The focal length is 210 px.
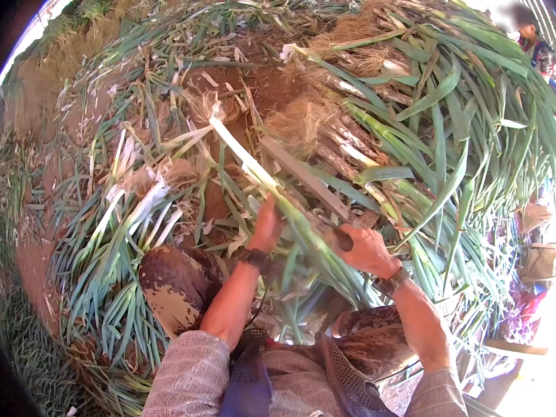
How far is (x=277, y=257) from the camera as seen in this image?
0.80m

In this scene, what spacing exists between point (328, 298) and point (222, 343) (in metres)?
0.62

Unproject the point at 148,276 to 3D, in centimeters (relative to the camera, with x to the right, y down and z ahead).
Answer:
(-22.4, 11.3, 30.4)

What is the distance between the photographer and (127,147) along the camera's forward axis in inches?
28.39

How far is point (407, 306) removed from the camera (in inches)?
12.29

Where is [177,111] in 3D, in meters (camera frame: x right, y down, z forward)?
(-0.484, -0.456, 0.858)

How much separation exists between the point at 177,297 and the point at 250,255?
0.586 ft

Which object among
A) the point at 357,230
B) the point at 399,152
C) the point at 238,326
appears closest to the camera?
the point at 238,326

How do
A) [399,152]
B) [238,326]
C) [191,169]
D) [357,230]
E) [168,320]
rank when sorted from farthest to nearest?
[191,169] → [399,152] → [357,230] → [238,326] → [168,320]

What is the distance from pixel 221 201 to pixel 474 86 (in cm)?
96.3

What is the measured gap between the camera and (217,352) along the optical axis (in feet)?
0.86

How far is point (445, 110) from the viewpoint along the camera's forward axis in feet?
1.28

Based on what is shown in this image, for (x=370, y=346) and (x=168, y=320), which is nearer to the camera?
(x=168, y=320)

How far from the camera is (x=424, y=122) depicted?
0.48 meters

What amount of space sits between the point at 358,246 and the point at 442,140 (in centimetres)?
33.1

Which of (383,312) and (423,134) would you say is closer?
(383,312)

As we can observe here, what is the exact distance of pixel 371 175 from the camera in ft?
1.57

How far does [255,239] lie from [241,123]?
25.33 inches

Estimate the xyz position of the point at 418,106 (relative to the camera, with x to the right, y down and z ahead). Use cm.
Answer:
(33.1, -25.1, 39.0)

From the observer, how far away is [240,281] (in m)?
0.41

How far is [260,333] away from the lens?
0.42 m

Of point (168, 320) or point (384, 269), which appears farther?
point (384, 269)

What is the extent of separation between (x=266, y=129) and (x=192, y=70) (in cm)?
77.6
